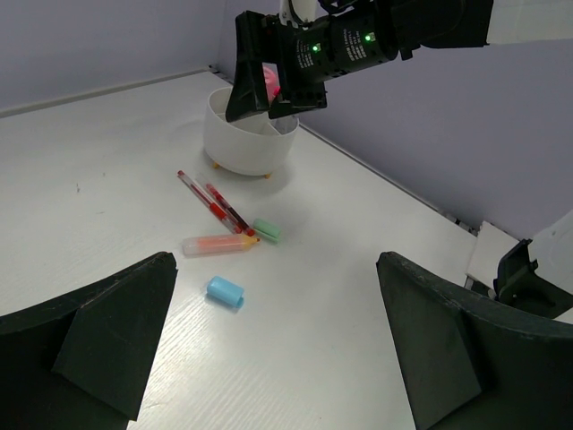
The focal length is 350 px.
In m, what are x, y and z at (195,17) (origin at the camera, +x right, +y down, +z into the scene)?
(-0.202, -0.438, 0.751)

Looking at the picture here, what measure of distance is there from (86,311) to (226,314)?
12.80 inches

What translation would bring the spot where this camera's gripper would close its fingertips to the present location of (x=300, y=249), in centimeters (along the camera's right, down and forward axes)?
(2.2, 2.6, 35.7)

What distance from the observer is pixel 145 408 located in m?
0.310

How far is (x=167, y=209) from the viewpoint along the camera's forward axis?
486 mm

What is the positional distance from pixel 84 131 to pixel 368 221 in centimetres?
48.5

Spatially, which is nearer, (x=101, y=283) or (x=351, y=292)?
(x=101, y=283)

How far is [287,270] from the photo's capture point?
1.554 ft

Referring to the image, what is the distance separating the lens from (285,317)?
420 millimetres

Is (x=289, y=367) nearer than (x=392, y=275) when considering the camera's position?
No

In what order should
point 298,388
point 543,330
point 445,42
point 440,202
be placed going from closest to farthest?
1. point 543,330
2. point 445,42
3. point 298,388
4. point 440,202

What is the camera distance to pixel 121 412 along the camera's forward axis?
10.4 centimetres

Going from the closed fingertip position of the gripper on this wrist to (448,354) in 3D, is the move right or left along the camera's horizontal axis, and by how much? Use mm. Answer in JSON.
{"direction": "right", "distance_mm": 45}

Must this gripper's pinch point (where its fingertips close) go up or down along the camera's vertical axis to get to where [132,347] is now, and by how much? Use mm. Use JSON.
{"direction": "down", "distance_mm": 25}

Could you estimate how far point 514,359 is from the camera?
0.061m

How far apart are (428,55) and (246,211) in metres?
0.438

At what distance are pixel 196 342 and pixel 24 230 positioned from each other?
0.238 metres

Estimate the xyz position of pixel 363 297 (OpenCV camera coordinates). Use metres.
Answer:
(0.101, 0.106, 0.479)

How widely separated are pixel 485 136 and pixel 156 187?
0.581 m

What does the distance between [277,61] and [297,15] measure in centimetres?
5.4

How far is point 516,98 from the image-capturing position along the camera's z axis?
0.588 metres

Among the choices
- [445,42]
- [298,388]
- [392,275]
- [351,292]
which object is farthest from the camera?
[351,292]

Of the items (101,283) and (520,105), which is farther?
(520,105)

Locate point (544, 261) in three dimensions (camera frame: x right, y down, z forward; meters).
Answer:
(0.275, 0.044, 0.373)

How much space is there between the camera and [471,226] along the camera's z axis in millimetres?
729

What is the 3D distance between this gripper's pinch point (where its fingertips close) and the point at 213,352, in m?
0.258

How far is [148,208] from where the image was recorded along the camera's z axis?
476 mm
